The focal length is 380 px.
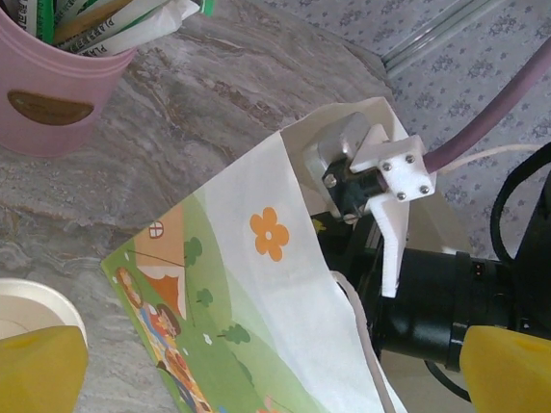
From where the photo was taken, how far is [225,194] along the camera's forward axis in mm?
181

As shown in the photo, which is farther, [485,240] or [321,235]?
[485,240]

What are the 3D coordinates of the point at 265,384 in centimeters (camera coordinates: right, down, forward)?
(-0.6, 10.7, 22.7)

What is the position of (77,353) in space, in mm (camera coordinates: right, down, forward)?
(-48, 36, 90)

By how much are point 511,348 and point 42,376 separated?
0.316 ft

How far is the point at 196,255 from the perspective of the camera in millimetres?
220

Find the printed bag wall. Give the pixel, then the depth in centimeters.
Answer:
(245, 302), 20.6 centimeters

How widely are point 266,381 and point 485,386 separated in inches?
6.38

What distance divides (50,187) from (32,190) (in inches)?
0.61

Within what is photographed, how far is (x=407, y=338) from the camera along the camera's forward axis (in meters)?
0.189

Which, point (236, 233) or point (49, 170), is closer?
point (236, 233)

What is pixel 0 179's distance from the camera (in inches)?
12.73

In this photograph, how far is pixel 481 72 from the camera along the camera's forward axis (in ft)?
2.591

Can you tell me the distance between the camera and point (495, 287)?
0.585 feet

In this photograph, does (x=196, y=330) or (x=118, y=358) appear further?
(x=118, y=358)

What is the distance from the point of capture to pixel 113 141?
1.317 ft

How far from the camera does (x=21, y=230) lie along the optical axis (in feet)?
1.054

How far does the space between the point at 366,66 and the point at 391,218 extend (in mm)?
745
